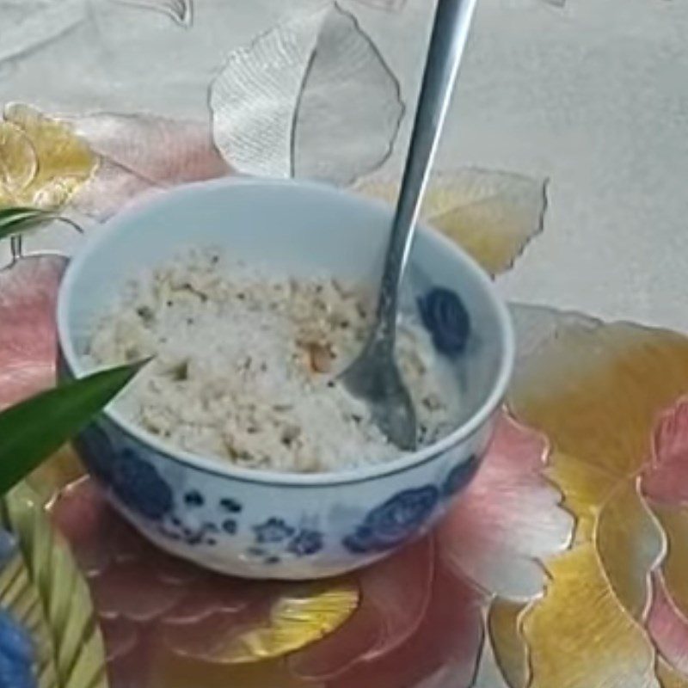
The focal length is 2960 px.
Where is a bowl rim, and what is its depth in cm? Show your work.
Location: (277, 476)
Edge pixels: (60, 297), (504, 393)
Size in the image = √((504 − 60)² + (393 − 297)²) = 454 px
Real size ≈ 11.4 cm
Distance = focal length × real size ÷ size in the image = 2960 × 11.4 ÷ 454 = 74.3 cm
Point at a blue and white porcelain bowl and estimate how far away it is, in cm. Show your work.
Location: (274, 500)
Edge pixels: (144, 207), (412, 537)
Size in the image = √((412 − 144)² + (537 − 207)²) = 425 px
Real size ≈ 10.7 cm
Distance = focal length × real size ÷ size in the image = 2960 × 10.7 ÷ 425 = 74.5 cm
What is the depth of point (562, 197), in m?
0.908
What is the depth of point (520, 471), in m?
0.796
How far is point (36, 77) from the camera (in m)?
0.931
